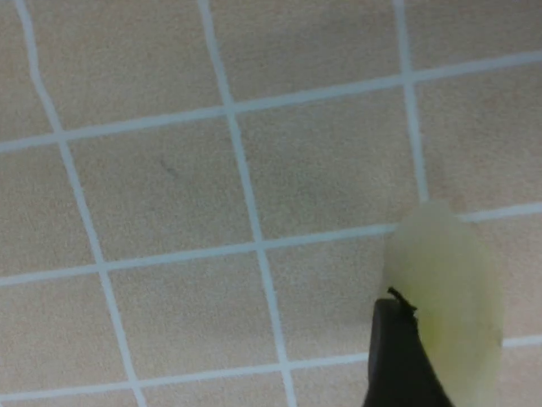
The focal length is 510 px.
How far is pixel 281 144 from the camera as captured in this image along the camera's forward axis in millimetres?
138

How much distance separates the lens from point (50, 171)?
14.5 centimetres

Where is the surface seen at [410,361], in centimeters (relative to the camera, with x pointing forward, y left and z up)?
(9.0, -2.5, -2.8)

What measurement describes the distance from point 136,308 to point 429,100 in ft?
0.335

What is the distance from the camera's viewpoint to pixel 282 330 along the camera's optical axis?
0.151 metres

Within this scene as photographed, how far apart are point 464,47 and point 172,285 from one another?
0.103m

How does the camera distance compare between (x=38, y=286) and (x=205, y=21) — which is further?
(x=38, y=286)

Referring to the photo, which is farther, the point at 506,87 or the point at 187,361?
the point at 187,361

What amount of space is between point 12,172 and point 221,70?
6.6cm

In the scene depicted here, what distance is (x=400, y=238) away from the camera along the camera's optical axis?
0.464 ft

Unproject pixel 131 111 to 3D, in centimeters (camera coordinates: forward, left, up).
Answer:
(14.0, 3.8, 2.5)

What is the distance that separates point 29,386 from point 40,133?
8.0 cm

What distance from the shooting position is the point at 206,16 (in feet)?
0.435

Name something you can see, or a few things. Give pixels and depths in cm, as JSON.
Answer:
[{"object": "counter", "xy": [151, 198], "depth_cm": 14.5}]

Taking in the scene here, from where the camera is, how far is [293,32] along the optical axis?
132 millimetres

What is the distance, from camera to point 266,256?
0.146 meters

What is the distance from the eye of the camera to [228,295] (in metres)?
0.150
